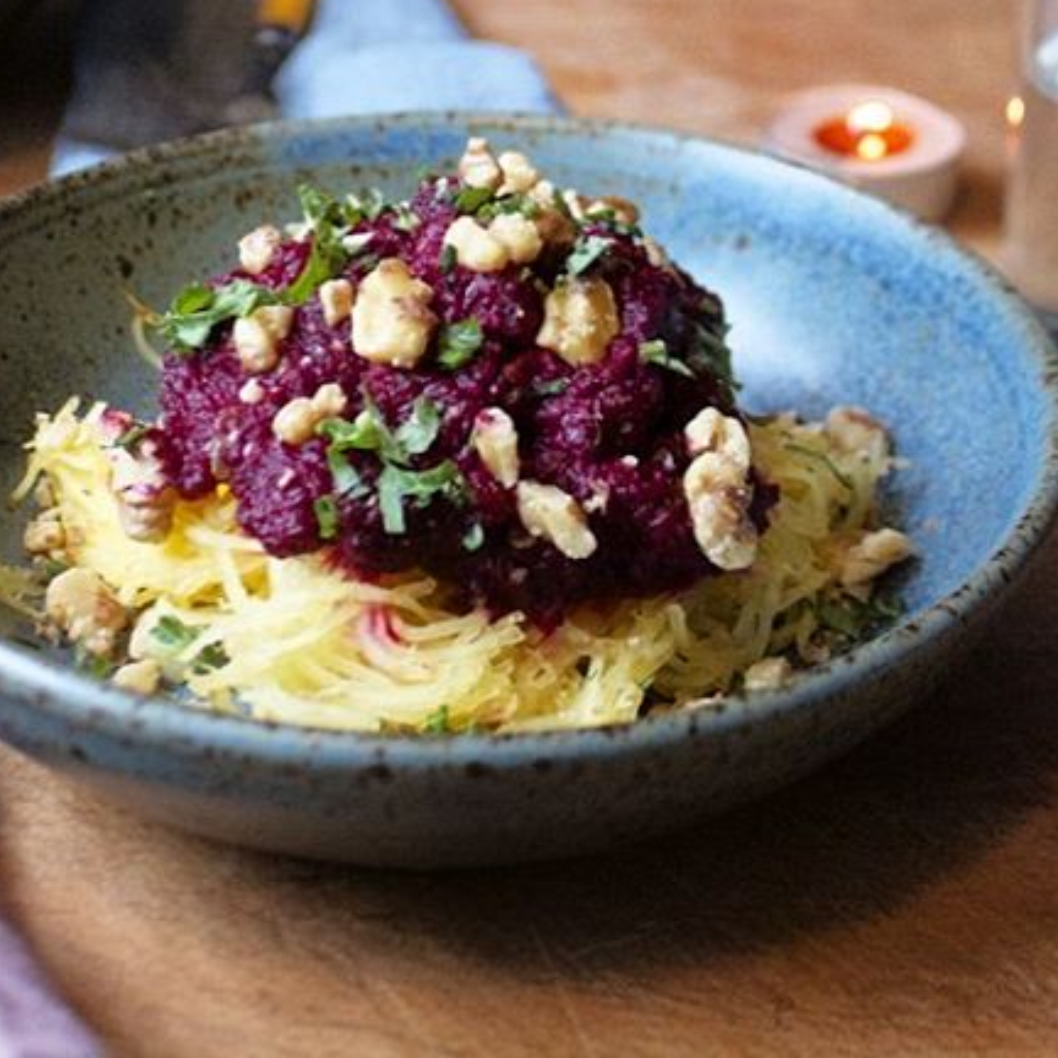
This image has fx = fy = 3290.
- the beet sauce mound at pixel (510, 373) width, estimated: 9.1 cm
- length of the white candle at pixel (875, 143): 4.1 cm
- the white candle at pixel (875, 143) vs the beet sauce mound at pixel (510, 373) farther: the white candle
